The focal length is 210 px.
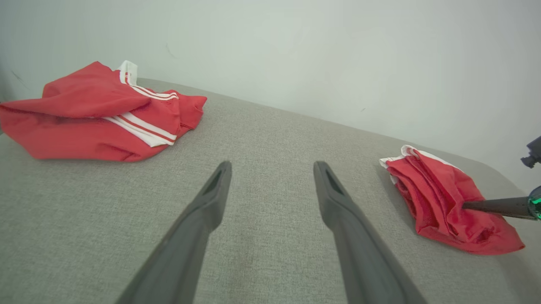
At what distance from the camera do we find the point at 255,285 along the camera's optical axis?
0.166 meters

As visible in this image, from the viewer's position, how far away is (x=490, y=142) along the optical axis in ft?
2.216

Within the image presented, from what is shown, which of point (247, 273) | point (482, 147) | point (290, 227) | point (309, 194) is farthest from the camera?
point (482, 147)

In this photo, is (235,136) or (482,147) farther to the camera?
(482,147)

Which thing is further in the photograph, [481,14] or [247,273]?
[481,14]

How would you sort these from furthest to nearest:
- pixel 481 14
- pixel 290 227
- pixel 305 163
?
pixel 481 14
pixel 305 163
pixel 290 227

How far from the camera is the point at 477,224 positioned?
0.753ft

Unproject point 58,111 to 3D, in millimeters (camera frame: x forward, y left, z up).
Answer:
(206, 221, 37)

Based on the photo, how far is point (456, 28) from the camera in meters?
0.482

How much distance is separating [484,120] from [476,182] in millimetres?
384

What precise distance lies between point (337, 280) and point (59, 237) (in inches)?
9.31

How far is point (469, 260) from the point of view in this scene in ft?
0.771

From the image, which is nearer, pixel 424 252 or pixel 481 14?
pixel 424 252

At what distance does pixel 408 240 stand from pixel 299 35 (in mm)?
468

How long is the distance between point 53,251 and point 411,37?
0.716m

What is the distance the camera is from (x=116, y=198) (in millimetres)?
190

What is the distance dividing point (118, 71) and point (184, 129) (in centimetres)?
16.7

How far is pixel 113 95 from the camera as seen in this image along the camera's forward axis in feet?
0.740

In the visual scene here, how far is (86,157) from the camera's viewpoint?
7.87 inches

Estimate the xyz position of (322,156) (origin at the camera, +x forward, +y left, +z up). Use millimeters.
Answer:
(315, -80, -15)

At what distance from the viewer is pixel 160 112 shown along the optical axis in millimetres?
227

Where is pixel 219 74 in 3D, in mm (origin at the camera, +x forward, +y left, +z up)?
(550, 133, 194)

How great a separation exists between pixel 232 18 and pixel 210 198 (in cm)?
51.1
